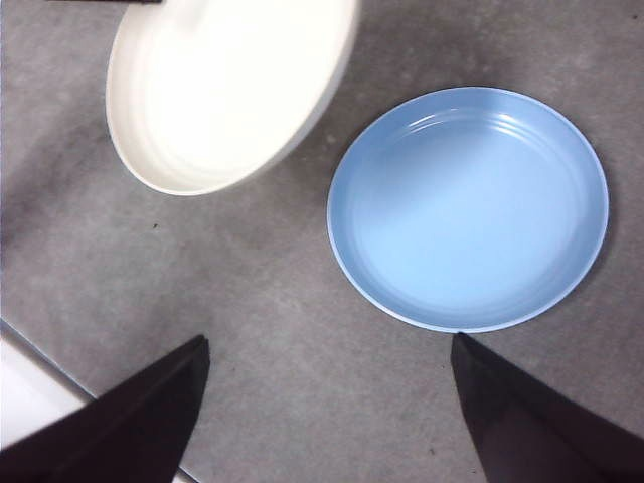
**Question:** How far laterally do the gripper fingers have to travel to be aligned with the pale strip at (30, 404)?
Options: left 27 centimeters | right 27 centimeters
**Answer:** left 27 centimeters

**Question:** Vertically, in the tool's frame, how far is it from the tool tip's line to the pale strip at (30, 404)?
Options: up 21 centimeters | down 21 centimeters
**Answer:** down 21 centimeters

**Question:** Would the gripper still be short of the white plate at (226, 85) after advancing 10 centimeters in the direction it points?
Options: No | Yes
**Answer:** Yes

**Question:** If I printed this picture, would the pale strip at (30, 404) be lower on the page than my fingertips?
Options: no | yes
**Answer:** yes

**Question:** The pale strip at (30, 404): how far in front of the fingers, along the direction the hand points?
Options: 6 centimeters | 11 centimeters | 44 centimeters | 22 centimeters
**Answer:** 22 centimeters

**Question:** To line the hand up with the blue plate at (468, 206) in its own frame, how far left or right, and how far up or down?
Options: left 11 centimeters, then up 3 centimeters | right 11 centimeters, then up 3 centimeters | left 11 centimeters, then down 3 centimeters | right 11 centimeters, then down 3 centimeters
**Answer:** right 11 centimeters, then down 3 centimeters

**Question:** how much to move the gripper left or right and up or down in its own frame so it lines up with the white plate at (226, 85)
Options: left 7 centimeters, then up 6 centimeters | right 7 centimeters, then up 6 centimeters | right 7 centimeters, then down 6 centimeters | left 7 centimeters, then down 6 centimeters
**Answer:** left 7 centimeters, then up 6 centimeters

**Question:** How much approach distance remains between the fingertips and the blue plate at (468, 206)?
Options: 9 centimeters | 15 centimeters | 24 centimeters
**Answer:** 24 centimeters

